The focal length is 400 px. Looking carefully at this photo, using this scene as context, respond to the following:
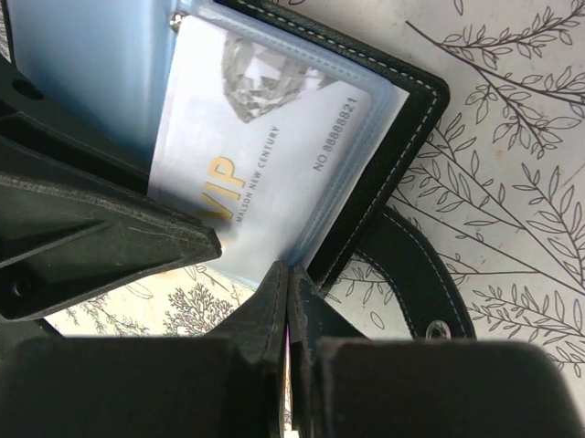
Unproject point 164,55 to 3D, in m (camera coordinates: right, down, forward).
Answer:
(-0.042, -0.053, 0.129)

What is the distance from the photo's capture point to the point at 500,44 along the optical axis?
104 mm

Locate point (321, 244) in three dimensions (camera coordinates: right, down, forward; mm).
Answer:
(10, 9, 139)

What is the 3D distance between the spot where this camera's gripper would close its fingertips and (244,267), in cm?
1.7

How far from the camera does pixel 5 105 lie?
0.12 metres

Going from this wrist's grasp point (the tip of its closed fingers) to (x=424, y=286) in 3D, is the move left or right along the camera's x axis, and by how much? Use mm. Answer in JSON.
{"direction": "right", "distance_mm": 44}

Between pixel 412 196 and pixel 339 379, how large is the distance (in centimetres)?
10.3

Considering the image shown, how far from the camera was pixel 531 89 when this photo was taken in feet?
0.34

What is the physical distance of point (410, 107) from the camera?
0.12m

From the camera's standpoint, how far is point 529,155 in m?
0.11

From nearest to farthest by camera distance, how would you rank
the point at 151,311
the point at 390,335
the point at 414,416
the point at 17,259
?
the point at 414,416 < the point at 17,259 < the point at 390,335 < the point at 151,311

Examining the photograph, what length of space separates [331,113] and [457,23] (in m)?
0.04

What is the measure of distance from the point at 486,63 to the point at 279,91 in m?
0.06

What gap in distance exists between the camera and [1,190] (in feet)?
0.38

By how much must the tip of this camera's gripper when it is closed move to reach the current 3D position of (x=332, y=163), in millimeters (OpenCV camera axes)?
(14, -37, -25)

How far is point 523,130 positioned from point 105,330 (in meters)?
0.23

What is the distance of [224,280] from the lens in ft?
0.58

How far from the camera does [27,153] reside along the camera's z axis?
116 mm

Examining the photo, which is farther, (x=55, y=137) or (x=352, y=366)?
(x=55, y=137)

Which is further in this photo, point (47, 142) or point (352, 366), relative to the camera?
point (47, 142)

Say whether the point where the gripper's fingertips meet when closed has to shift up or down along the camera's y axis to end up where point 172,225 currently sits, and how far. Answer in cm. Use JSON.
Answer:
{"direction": "up", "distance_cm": 1.8}

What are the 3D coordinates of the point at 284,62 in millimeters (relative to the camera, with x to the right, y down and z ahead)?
(-2, -44, 112)

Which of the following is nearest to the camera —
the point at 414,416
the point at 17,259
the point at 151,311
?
the point at 414,416

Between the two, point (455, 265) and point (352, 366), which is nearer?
point (352, 366)

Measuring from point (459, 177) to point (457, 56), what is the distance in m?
0.03

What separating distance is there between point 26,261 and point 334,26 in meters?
0.13

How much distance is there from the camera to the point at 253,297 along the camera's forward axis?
0.345 ft
